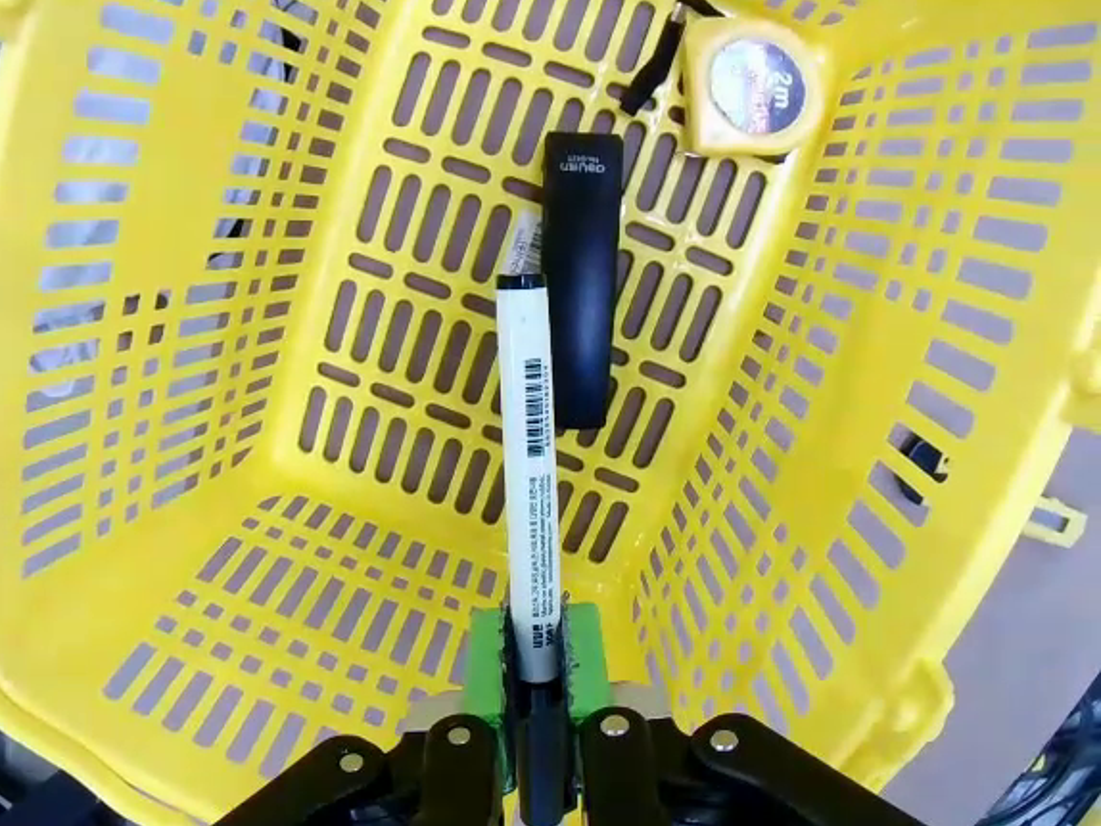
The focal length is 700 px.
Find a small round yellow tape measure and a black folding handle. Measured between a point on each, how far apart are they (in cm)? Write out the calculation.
Small round yellow tape measure: at (756, 87), depth ≈ 23.3 cm
Black folding handle: at (580, 282), depth ≈ 24.3 cm
Offset in the image plane ≈ 10.9 cm
Depth offset = 24.3 - 23.3 = 1.0 cm
Straight-line distance = √(offset in the image plane² + depth offset²) = √(10.9² + 1.0²) = 10.9 cm
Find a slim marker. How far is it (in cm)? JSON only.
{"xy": [528, 474], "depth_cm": 13.0}
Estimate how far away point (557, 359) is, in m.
0.250
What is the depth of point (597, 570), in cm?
33.2
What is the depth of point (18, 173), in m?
0.129
